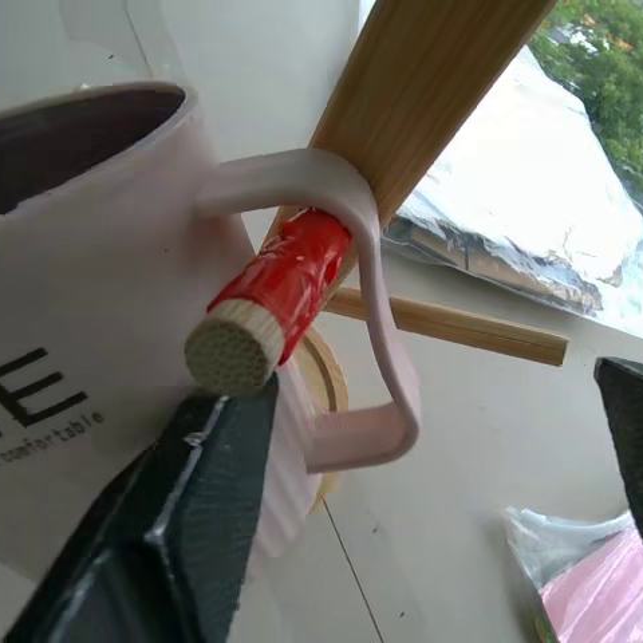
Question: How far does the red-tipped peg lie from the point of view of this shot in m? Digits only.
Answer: 0.067

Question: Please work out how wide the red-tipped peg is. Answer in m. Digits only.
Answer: 0.012

